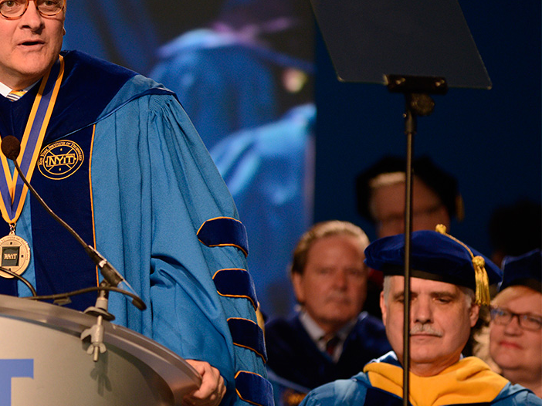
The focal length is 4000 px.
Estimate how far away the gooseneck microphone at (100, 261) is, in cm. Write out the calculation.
Opposite edges: (8, 136), (142, 309)
True size across the view ≈ 31.3 cm
Apparent size = √((142 − 8)² + (309 − 136)²) = 219 px
Distance from the camera = focal length × true size / apparent size = 4000 × 31.3 / 219 = 571.7 cm
